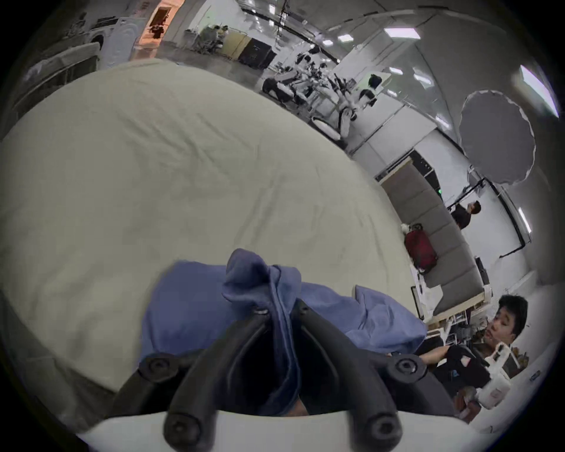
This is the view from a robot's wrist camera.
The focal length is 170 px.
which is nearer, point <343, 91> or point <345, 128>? From the camera's viewpoint, the closer of point <343, 91> and point <345, 128> is point <343, 91>.
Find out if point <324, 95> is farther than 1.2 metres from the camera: yes
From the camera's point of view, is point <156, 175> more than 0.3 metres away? no
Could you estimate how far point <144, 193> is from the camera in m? The camera sees point <144, 193> at a depth of 0.16 metres.
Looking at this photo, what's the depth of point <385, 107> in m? Judging by eye, point <385, 107> is 2.56 metres from the camera.
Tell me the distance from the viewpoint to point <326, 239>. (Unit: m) Seen from the camera, point <326, 239> lies at a depth of 0.33 metres.
